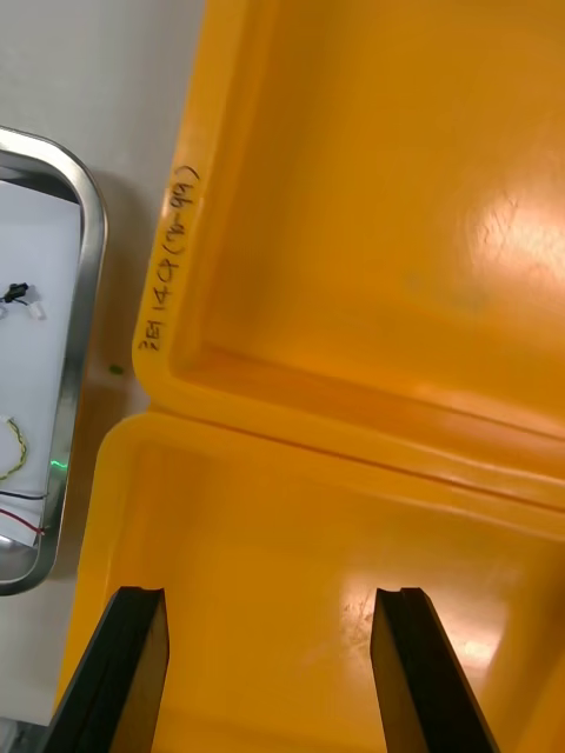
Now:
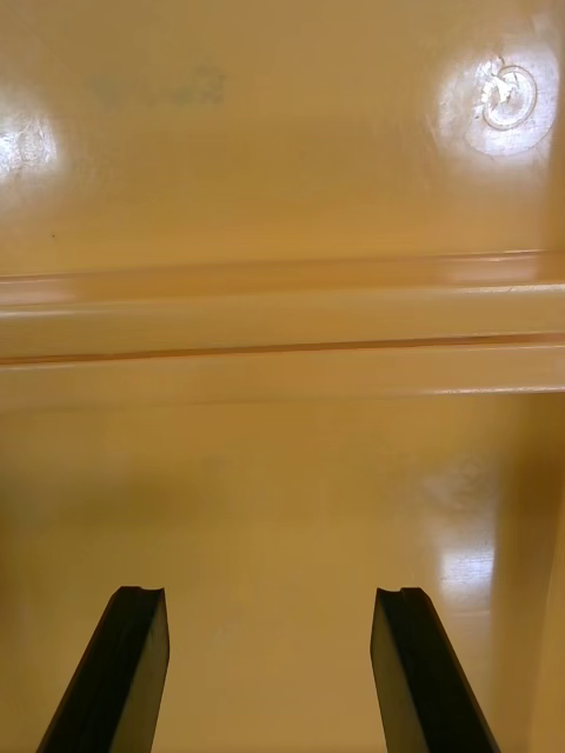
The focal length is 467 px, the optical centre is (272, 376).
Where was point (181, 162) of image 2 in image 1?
[438, 337]
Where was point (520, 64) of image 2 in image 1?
out of view
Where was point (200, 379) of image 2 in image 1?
[458, 501]
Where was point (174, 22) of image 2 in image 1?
[470, 258]
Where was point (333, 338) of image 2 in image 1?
[538, 499]
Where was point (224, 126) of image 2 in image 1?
[473, 325]
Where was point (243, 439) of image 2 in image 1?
[399, 516]
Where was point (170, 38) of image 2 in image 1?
[463, 265]
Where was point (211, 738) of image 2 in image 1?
[279, 721]
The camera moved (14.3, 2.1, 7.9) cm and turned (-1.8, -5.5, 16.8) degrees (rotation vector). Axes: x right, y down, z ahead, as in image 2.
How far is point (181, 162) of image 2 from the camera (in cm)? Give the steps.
Match in image 1: (438, 337)
Lens distortion: small
Without the rotation = (438, 337) rotated by (1.8, 5.5, -16.8) degrees = (469, 265)
Parallax in x = 469 - 181 = 288 px
Pixels from centre = 469 - 272 = 197 px
Depth = (focal length * move right - pixels from centre * move ahead) / parallax = (467 * 14.3 - 197 * 7.9) / 288 = (6678.1 - 1556.3) / 288 = 5121.8 / 288 = 17.8 cm
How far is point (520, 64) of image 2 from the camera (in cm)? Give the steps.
Match in image 1: out of view, so can't triangulate
Estimated depth ≈ 16.7 cm
